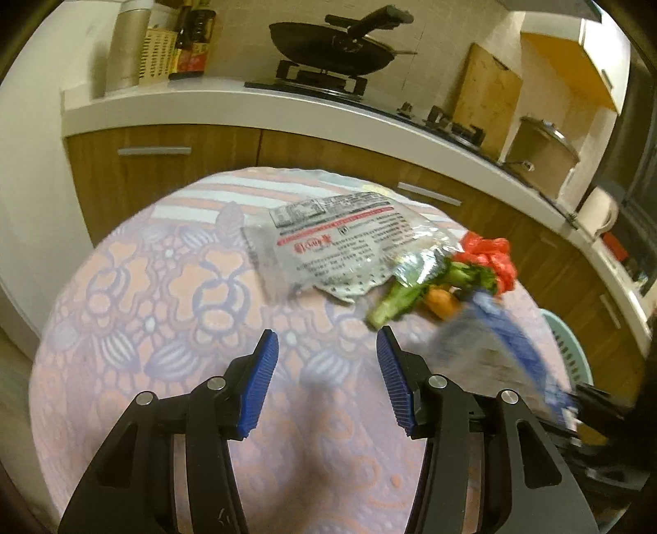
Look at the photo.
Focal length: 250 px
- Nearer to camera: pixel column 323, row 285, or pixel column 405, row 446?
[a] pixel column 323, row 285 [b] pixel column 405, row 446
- [b]
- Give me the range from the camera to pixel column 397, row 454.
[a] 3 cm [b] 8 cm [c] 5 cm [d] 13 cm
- [d]
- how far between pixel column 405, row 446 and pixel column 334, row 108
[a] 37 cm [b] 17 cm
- [a]
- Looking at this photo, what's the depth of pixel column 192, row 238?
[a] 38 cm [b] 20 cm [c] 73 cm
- [b]
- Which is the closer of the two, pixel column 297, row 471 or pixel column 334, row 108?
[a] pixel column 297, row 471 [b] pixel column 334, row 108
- [a]
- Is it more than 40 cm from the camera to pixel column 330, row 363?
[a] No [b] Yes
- [a]
